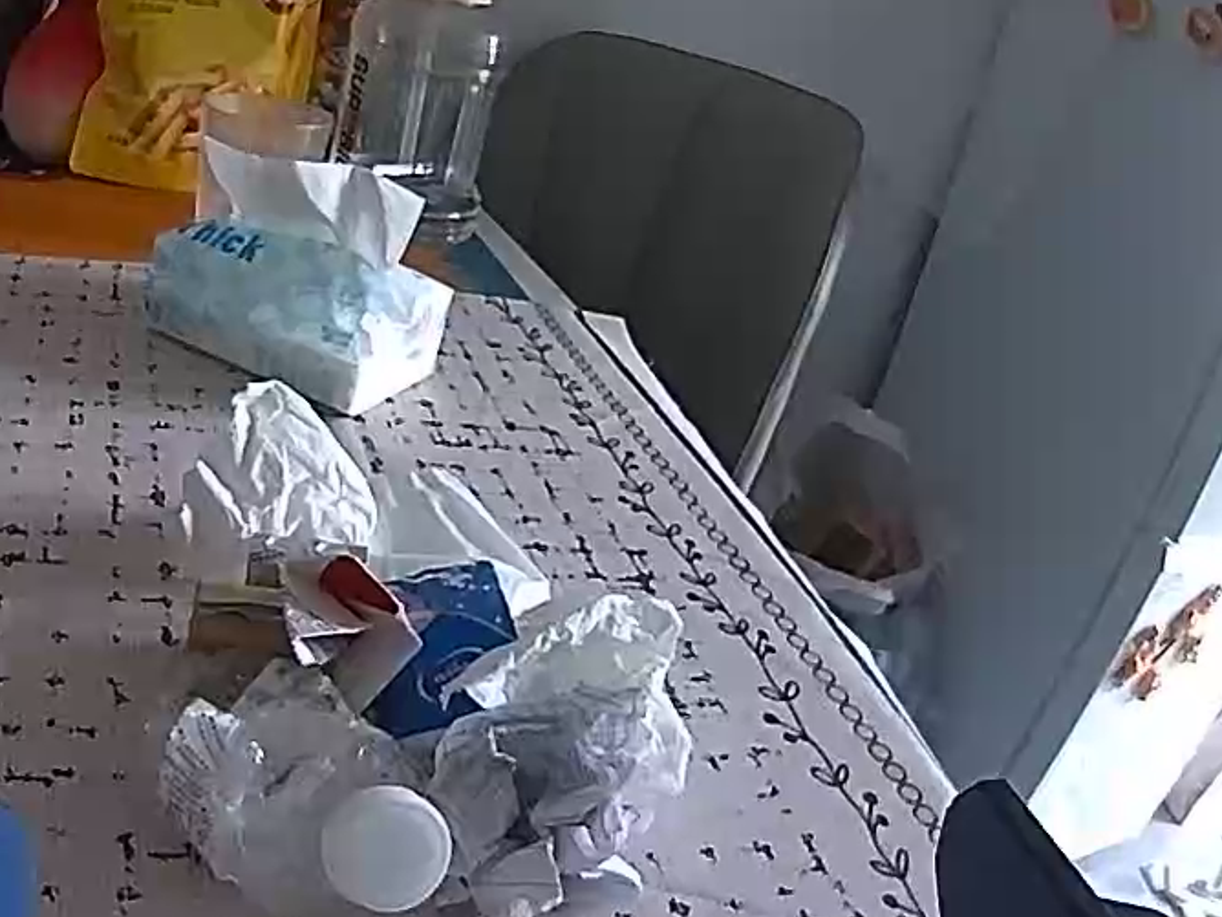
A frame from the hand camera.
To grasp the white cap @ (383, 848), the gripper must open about 1.3 inches.
